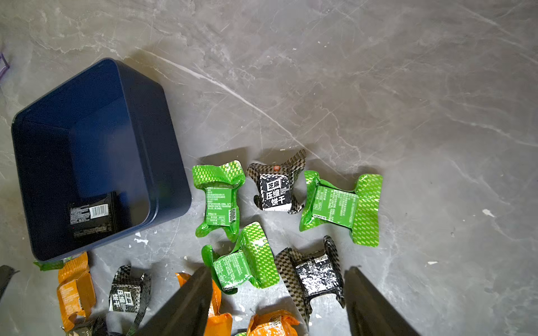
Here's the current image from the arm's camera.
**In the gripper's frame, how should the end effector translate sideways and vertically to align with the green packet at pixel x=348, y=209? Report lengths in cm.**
The in-plane displacement from the gripper axis to the green packet at pixel x=348, y=209 amounts to 7.6 cm to the right and 3.4 cm down.

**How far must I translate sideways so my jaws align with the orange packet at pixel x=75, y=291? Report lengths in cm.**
27.7 cm to the left, roughly.

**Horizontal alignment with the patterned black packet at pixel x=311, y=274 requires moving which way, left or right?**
I'm going with right.

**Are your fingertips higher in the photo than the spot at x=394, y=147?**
No.

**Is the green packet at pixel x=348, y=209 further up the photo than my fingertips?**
Yes.

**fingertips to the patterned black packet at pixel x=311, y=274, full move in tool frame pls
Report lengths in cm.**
Shift 3.9 cm to the right, 9.5 cm down and 7.0 cm forward.

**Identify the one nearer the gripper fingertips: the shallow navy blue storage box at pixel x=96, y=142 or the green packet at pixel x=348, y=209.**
The green packet — that one's closer.

